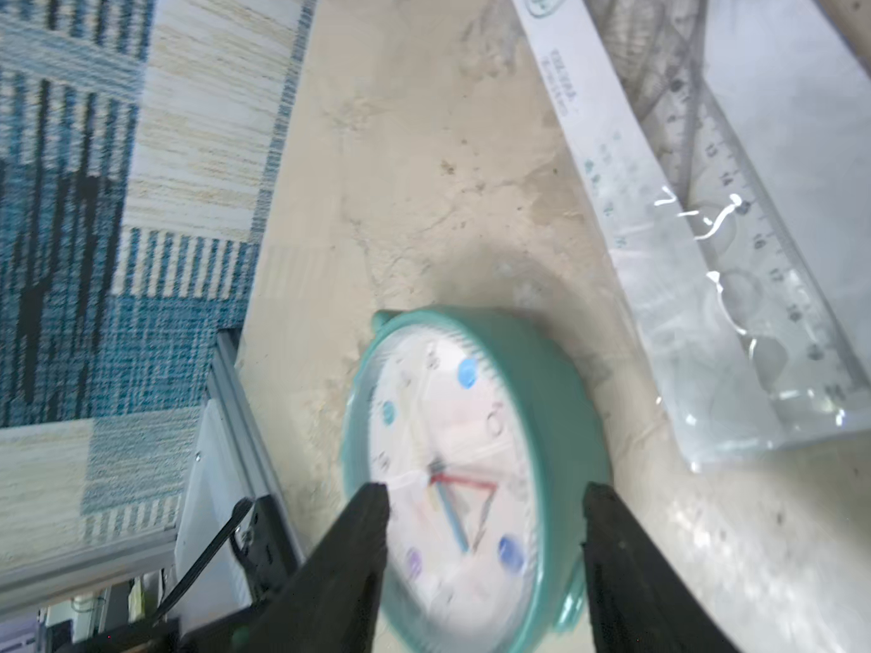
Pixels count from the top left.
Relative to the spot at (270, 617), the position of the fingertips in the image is higher.
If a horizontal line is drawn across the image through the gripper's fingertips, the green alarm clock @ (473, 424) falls above it.
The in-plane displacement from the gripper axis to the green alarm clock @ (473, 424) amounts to 0.006 m to the left and 0.033 m down.
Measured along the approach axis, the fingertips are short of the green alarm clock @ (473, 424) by 0.057 m.
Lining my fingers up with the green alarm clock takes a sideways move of 0.006 m to the left.
